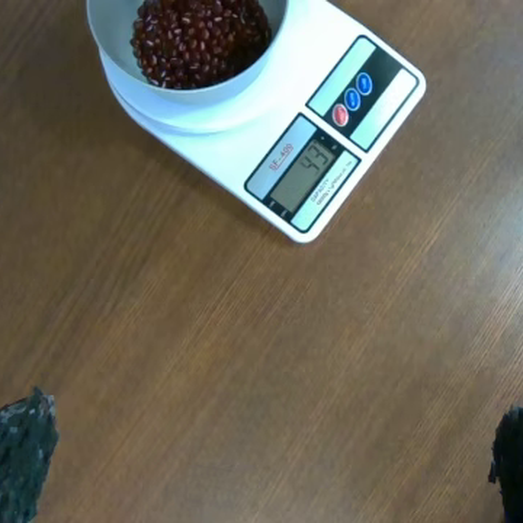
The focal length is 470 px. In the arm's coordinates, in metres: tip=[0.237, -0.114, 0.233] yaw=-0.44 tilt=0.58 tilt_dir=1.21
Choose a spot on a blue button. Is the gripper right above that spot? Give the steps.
Blue button: pixel (363, 82)
Where the gripper would land: (297, 350)
Gap right in the picture ≈ 0.047 m
Gap up in the picture ≈ 0.191 m
Picture right, in the arm's axes = (cos(yaw), sin(yaw)) = (cos(-0.44), sin(-0.44)) = (0.905, -0.426)
Picture up, in the arm's axes = (-sin(yaw), cos(yaw)) = (0.426, 0.905)
Move = gap right × picture right + gap up × picture up = 0.047 × (0.905, -0.426) + 0.191 × (0.426, 0.905) = (0.124, 0.153) m
New position = tip + move = (0.237, -0.114) + (0.124, 0.153) = (0.361, 0.039) m
Distance to move = √(0.124² + 0.153²) = 0.197 m
Lined up (within 0.02 m)? 0.197 ≥ 0.02, so no
